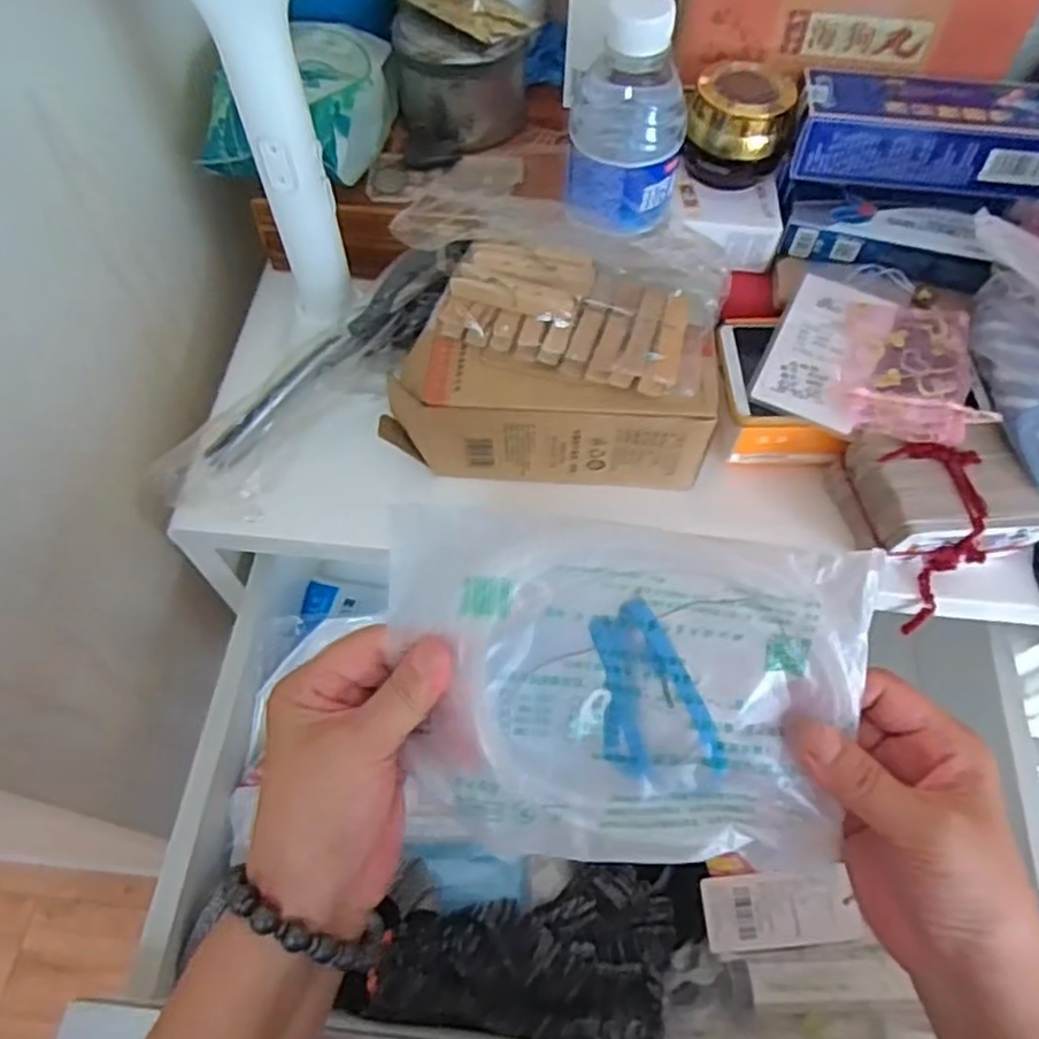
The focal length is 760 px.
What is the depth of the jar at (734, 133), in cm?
47.3
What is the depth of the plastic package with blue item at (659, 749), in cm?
30.9
